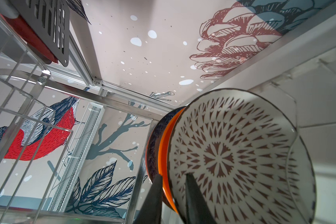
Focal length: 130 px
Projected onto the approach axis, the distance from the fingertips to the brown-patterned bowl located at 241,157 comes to 4 cm.
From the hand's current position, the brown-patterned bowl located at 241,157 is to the right.
